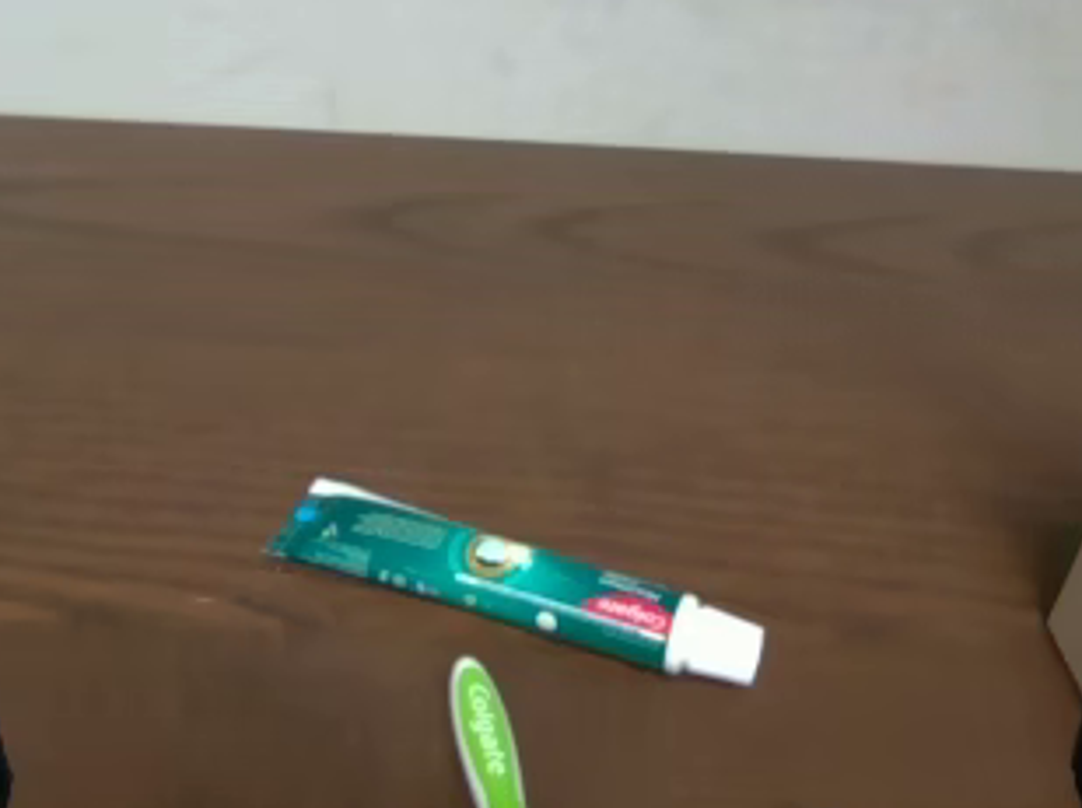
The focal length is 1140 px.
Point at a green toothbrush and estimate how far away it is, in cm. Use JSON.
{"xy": [477, 701], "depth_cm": 28.0}
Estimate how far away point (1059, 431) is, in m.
0.427
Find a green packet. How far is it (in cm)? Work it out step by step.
Pixel: (358, 536)
Endpoints: (296, 516), (759, 653)
Size in pixels = √((759 − 296)² + (653 − 516)²) = 483 px
True size ≈ 14.0 cm
Distance from the camera = focal length × true size ÷ size in pixels = 1140 × 14.0 ÷ 483 = 33.0 cm
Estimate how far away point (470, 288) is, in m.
0.482
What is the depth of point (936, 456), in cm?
40.8
